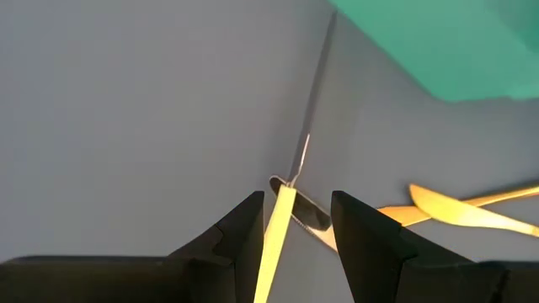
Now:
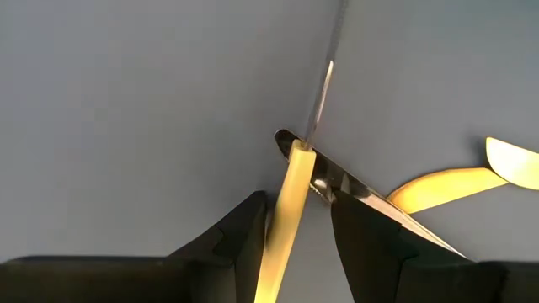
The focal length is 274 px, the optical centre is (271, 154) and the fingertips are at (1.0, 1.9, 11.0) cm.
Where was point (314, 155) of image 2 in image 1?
[295, 190]
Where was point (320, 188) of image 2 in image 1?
[299, 218]
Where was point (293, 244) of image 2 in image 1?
[280, 261]
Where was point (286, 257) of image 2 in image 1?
[274, 267]
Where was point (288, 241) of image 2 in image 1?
[277, 255]
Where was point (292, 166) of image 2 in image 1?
[279, 199]
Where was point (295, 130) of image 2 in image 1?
[281, 176]
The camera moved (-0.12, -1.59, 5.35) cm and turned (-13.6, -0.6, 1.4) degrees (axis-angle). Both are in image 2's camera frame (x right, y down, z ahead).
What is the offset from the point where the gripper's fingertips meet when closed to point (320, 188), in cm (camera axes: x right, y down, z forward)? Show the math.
Same point in image 1: (299, 218)
Lens distortion: small
Without the rotation = (299, 218) rotated by (13.6, 0.6, -1.4) degrees = (302, 151)
Parallax in y = 151 - 188 = -37 px
Pixels from centre = 151 - 154 = -3 px
Depth = (focal length × move down - pixels from centre × move ahead) / parallax = (274 × (-1.59) - (-3) × 5.35) / (-37) = (-435.66 - (-16.05)) / (-37) = -419.61 / (-37) = 11.3 cm
Right of the camera = (x - centre x) × depth / focal length = (320 - 271) × 11.3 / 274 = 2.0 cm
Down from the camera = (y - centre y) × depth / focal length = (188 - 154) × 11.3 / 274 = 1.4 cm
Offset = (right, down, depth) - fingertips = (2.0, 1.4, 11.3) - (1.0, 1.9, 11.0) = (1.0, -0.5, 0.3) cm
Would the fingertips close on that exact spot? maybe
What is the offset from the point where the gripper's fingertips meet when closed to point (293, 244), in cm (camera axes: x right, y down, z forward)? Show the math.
Same point in image 1: (280, 261)
Lens distortion: small
Without the rotation = (280, 261) rotated by (13.6, 0.6, -1.4) degrees = (284, 191)
Parallax in y = 191 - 244 = -53 px
Pixels from centre = 191 - 154 = 37 px
Depth = (focal length × move down - pixels from centre × move ahead) / parallax = (274 × (-1.59) - 37 × 5.35) / (-53) = (-435.66 - 197.95) / (-53) = -633.61 / (-53) = 12.0 cm
Right of the camera = (x - centre x) × depth / focal length = (293 - 271) × 12.0 / 274 = 1.0 cm
Down from the camera = (y - centre y) × depth / focal length = (244 - 154) × 12.0 / 274 = 3.9 cm
Offset = (right, down, depth) - fingertips = (1.0, 3.9, 12.0) - (1.0, 1.9, 11.0) = (0.0, 2.0, 1.0) cm
Would the fingertips close on that exact spot? no
